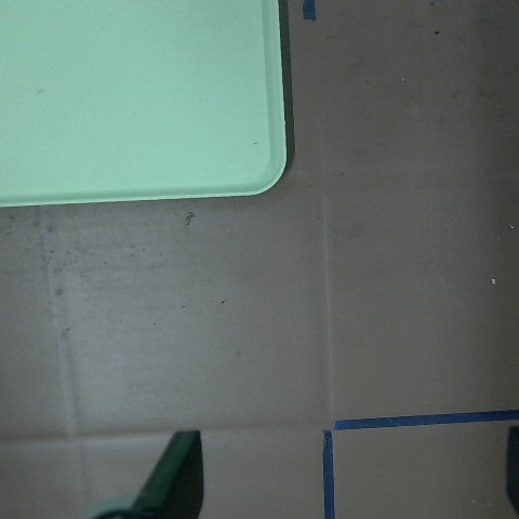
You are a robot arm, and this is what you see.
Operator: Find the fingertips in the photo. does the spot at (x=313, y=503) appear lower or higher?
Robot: In the photo, the spot at (x=313, y=503) appears lower than the fingertips.
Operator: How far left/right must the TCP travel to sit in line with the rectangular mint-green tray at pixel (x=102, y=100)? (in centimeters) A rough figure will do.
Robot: The lateral shift required before the jaws line up with the rectangular mint-green tray at pixel (x=102, y=100) is 20 centimeters left.
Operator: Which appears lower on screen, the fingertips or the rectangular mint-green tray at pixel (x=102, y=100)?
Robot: The fingertips are lower in the shot.
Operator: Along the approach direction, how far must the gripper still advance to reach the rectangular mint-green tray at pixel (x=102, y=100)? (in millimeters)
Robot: Depth-wise, along the approach, the rectangular mint-green tray at pixel (x=102, y=100) lies in front of the fingers by 284 millimeters.
